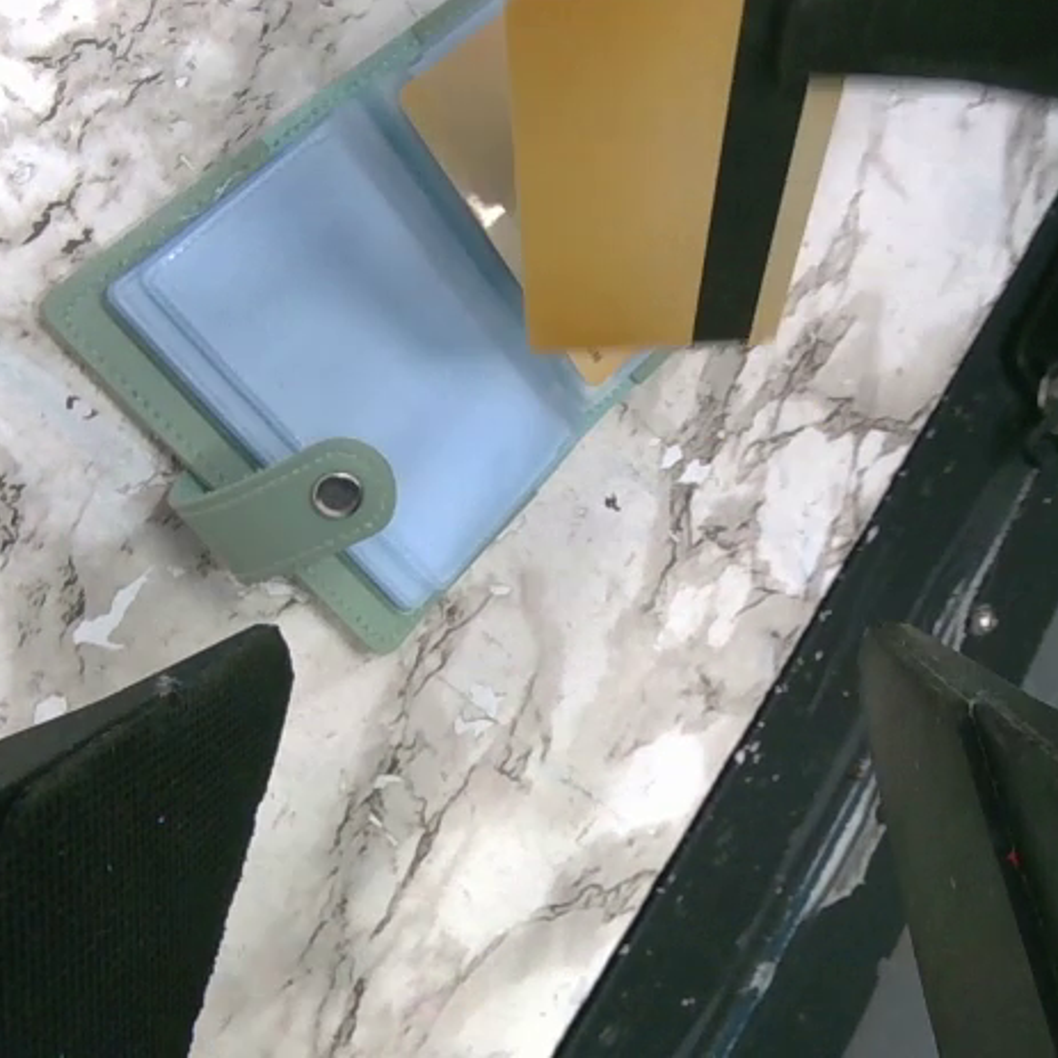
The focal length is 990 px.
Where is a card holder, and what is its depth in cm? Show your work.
Location: (286, 405)
Edges: (281, 123), (538, 484)
Apparent span = √((538 − 281)² + (484 − 123)²) = 443 px
Real span ≈ 10.0 cm
Depth = focal length × real span / apparent span = 990 × 10.0 / 443 = 22.3 cm
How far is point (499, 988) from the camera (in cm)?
27.0
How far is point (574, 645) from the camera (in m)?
0.275
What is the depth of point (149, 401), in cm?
19.9
